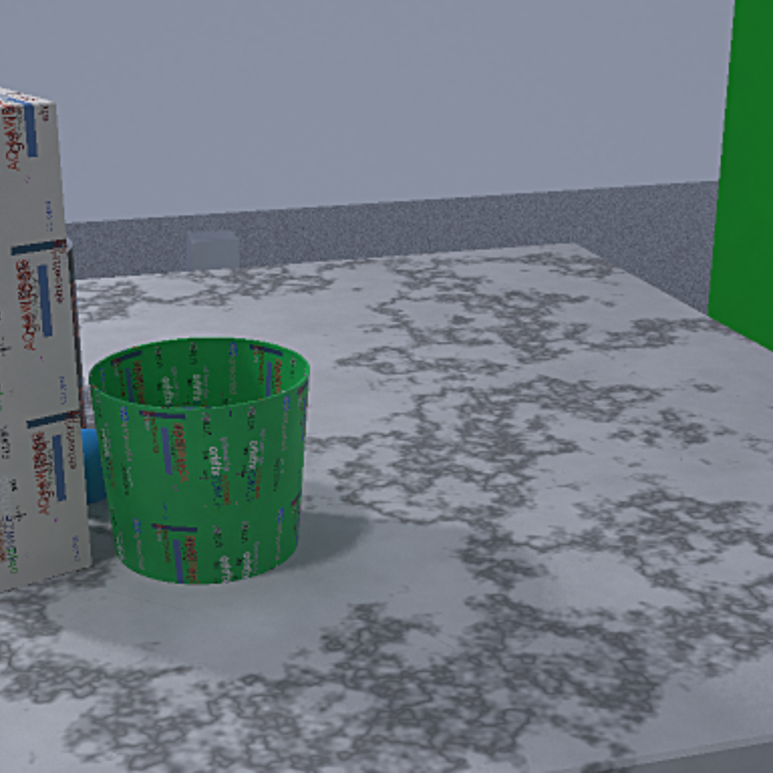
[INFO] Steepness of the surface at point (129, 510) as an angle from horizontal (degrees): 85
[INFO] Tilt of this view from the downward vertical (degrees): 70
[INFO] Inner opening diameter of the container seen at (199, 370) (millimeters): 102
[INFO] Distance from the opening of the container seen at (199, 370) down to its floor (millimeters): 83
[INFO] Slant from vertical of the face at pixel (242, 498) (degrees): 5
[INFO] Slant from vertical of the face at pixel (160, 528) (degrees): 5
